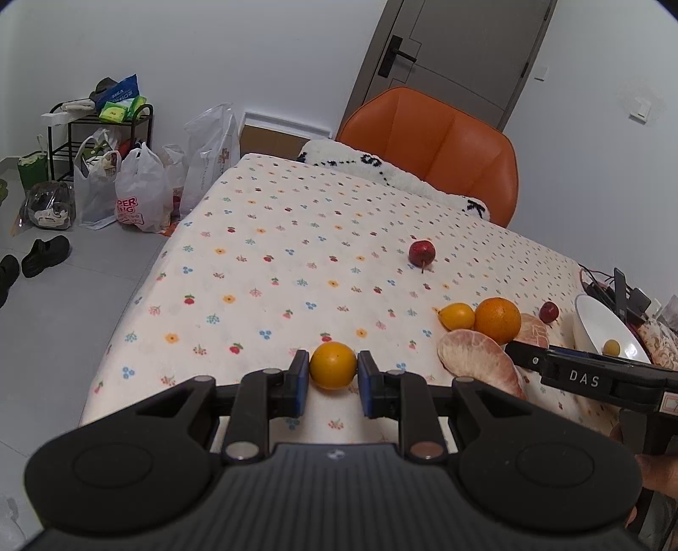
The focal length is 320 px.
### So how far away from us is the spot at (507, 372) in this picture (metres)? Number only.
0.198

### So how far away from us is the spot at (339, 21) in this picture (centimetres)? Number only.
112.5

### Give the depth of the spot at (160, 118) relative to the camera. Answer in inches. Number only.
52.6

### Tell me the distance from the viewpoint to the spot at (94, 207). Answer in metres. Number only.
1.120

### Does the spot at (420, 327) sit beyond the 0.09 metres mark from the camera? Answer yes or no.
yes

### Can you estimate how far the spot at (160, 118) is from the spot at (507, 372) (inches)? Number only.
71.8

